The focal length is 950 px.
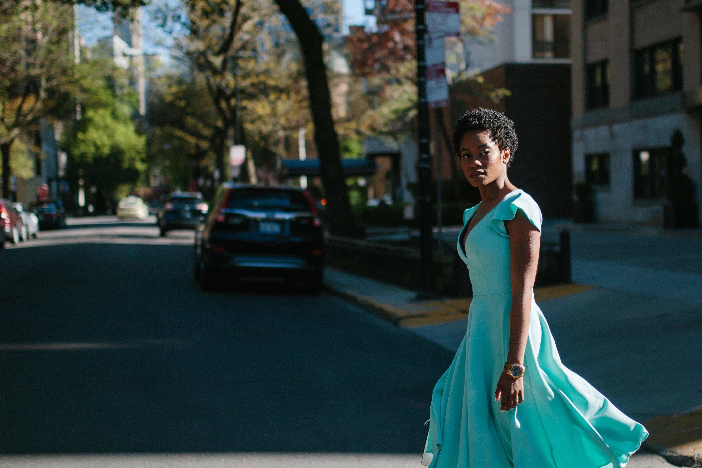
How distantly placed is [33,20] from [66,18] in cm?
180

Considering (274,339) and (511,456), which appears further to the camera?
(274,339)

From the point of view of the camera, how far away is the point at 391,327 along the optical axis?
11746 millimetres

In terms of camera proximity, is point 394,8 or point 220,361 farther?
point 394,8

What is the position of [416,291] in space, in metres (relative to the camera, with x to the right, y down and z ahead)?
(1.02, 0.89, 14.71)

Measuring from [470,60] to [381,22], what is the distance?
9.31m

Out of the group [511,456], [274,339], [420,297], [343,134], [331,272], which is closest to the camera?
[511,456]

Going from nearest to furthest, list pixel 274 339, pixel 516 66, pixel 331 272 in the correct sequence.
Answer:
pixel 274 339 < pixel 331 272 < pixel 516 66

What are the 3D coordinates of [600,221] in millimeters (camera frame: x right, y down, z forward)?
(8123, -413, 30581)

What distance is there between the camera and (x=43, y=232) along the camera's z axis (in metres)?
46.5

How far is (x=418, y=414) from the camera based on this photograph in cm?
683

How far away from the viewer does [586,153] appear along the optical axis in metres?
31.6

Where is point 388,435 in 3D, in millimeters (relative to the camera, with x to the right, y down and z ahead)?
(251, 1331, 6201)

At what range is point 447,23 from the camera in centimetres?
1344

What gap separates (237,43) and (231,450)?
3977 centimetres

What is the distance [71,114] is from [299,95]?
12.1 metres

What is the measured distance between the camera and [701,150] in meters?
24.6

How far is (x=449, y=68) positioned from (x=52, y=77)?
19029 millimetres

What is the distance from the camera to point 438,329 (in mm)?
11236

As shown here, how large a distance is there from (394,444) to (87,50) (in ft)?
132

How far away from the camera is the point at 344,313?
1310 cm

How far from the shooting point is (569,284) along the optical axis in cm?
1363

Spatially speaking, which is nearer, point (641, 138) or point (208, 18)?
point (641, 138)
